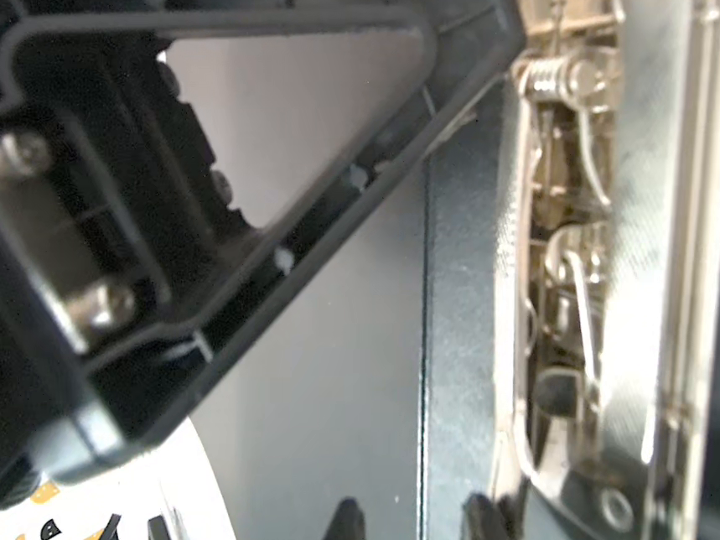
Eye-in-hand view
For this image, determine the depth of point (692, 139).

6.5 centimetres

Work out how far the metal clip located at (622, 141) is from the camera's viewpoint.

7.3 centimetres

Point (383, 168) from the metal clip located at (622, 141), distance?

3.4 centimetres

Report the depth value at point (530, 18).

8.3 centimetres

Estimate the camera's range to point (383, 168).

8.4 centimetres

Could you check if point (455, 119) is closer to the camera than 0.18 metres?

Yes

